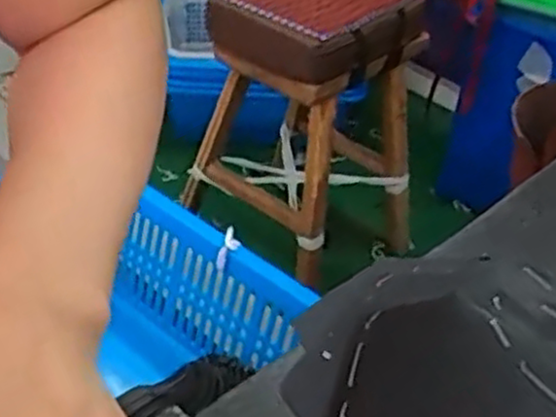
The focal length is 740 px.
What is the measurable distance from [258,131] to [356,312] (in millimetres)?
1401

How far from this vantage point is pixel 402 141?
1.51 metres

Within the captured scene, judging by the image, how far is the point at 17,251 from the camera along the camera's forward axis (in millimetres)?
255

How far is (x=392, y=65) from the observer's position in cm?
140.9

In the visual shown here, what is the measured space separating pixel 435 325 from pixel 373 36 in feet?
3.62

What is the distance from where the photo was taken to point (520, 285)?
0.30 m

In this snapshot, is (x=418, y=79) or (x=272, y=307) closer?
(x=272, y=307)

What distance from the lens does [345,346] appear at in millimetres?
293

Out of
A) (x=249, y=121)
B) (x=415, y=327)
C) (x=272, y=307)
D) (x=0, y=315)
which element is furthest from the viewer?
(x=249, y=121)

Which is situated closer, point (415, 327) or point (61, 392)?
point (61, 392)

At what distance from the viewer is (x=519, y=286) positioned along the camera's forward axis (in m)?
0.30

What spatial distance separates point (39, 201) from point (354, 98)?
1.70m

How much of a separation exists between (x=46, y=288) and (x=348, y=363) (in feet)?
0.38

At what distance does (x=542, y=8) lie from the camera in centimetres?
149.1

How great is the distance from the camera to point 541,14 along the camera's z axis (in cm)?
149.4

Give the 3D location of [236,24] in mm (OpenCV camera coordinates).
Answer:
(-68, -302, 1218)

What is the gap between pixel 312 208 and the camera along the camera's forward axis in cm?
132.0

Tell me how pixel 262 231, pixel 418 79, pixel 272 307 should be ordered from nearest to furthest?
pixel 272 307 < pixel 262 231 < pixel 418 79

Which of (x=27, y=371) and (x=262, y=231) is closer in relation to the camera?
(x=27, y=371)

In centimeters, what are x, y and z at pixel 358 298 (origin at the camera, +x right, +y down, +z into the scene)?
(3.4, 3.8, 31.9)

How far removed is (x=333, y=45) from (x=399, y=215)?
50.2cm

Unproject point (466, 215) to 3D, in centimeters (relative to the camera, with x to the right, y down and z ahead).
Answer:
(43.2, 1.5, 172.5)

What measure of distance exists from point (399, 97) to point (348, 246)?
1.256 feet
